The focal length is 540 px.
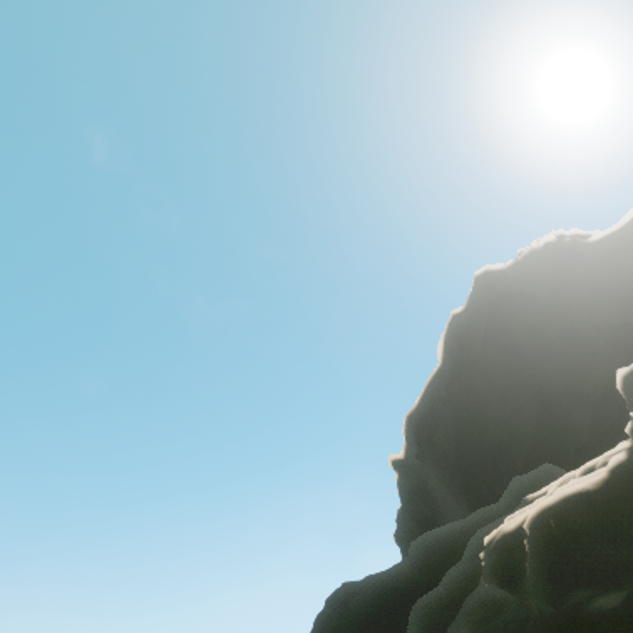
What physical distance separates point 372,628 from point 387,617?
907 millimetres

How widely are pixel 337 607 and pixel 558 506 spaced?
60.4ft

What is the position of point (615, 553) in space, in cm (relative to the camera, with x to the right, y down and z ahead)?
(516, 410, 842)

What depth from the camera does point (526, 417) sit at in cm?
3660

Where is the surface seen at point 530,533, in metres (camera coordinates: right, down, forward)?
(3.86, 3.93, 8.97)

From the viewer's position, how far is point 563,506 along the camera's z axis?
8856 millimetres

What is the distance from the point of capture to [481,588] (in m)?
12.5

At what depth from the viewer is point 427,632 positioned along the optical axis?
15039 millimetres

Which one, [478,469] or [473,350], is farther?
[473,350]

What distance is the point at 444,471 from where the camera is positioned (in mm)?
40346

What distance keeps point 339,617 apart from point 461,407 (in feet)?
64.7

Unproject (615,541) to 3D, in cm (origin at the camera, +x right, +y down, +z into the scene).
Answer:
(515, 389, 842)

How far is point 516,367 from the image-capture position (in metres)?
36.9

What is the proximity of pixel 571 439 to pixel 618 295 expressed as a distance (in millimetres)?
10659

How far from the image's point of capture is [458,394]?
39478 millimetres

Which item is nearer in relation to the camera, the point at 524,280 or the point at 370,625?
the point at 370,625

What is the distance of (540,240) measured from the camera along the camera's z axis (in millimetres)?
45937

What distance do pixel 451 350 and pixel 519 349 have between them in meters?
7.67

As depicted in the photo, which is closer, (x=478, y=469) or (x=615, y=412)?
(x=615, y=412)

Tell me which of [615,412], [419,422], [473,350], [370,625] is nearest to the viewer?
[370,625]

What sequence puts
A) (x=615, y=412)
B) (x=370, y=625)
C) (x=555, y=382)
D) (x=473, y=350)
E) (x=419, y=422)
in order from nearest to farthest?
(x=370, y=625)
(x=615, y=412)
(x=555, y=382)
(x=473, y=350)
(x=419, y=422)

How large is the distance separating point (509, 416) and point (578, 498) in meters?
30.2

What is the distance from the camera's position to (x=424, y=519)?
48093 mm
